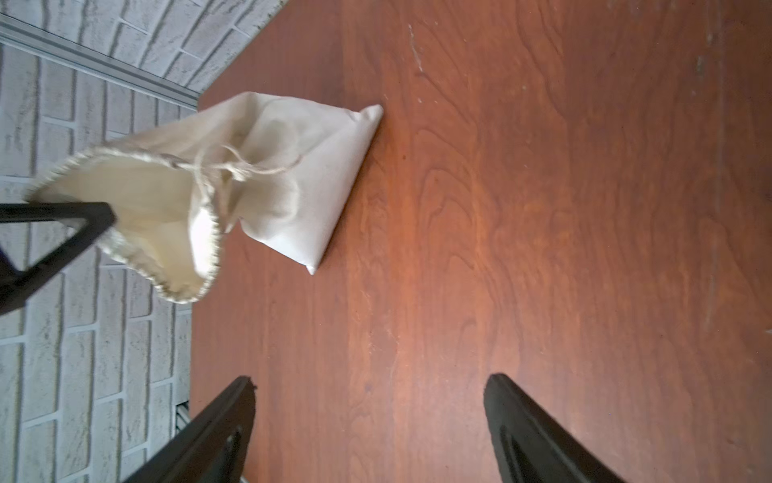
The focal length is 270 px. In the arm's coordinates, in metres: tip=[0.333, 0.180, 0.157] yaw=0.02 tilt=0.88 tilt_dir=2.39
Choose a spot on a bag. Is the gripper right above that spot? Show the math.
Bag: pixel (290, 143)
Going straight down, the gripper lands at: (500, 327)
Gap right in the image ≈ -0.167 m
Gap up in the image ≈ 0.154 m
Image right, in the arm's axes = (cos(yaw), sin(yaw)) = (cos(0.02), sin(0.02)) = (1.000, 0.020)
Image up, in the arm's axes = (-sin(yaw), cos(yaw)) = (-0.020, 1.000)
Move = gap right × image right + gap up × image up = -0.167 × (1.000, 0.020) + 0.154 × (-0.020, 1.000) = (-0.170, 0.151) m
Goal = tip + move = (0.333, 0.180) + (-0.170, 0.151) = (0.163, 0.331) m
Distance to move = √((-0.170)² + 0.151²) = 0.227 m
Lined up (within 0.02 m)? 0.227 ≥ 0.02, so no
